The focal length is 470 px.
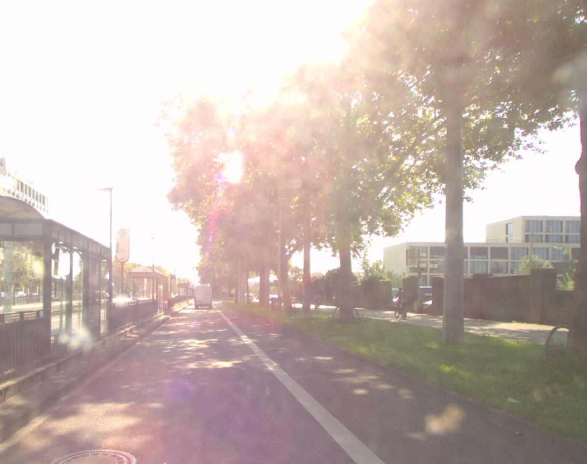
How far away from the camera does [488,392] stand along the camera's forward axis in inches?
263

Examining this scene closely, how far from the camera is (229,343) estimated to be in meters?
13.8

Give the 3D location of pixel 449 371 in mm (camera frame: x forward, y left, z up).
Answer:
(8359, -2537, -2346)

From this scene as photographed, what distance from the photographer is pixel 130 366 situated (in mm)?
9044

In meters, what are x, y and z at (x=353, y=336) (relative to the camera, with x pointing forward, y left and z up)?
(13.71, -1.58, -2.98)

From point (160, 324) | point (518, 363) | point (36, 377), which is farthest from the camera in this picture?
point (160, 324)

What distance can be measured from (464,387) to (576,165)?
522cm

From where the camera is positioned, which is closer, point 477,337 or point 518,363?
point 518,363

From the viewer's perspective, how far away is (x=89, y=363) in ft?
28.1

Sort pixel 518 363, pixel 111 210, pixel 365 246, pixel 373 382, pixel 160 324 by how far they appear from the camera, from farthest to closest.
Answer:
pixel 365 246
pixel 160 324
pixel 111 210
pixel 518 363
pixel 373 382

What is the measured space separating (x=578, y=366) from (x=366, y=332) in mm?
7593

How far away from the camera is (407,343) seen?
515 inches

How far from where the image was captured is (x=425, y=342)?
1337 cm

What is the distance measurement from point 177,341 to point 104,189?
540 cm

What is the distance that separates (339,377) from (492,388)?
231 centimetres

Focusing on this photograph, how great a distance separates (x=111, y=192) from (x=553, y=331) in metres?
12.0

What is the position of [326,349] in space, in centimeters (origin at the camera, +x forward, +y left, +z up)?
(1248, -77, -306)

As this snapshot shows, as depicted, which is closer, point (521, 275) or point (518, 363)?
point (518, 363)

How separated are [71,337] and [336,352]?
629 cm

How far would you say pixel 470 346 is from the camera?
1253 centimetres

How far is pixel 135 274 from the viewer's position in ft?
90.5

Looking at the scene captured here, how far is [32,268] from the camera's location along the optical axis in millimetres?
67019

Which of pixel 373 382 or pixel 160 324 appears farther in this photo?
pixel 160 324
